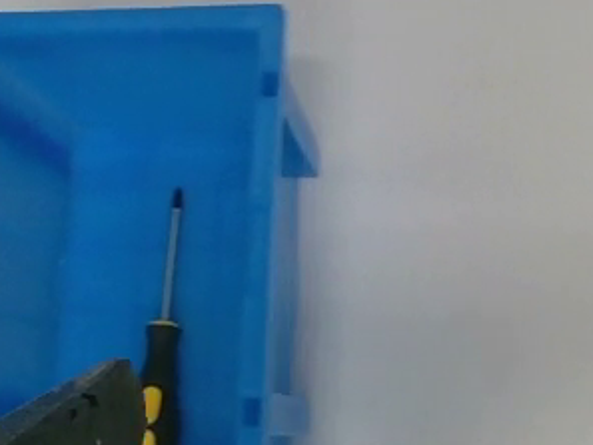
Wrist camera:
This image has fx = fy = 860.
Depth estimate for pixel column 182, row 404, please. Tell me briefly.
I'd say 44.5 centimetres.
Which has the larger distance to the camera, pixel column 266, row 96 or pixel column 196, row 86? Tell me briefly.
I'd go with pixel column 196, row 86.
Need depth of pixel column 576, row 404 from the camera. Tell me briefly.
Somewhere near 41.2 centimetres.
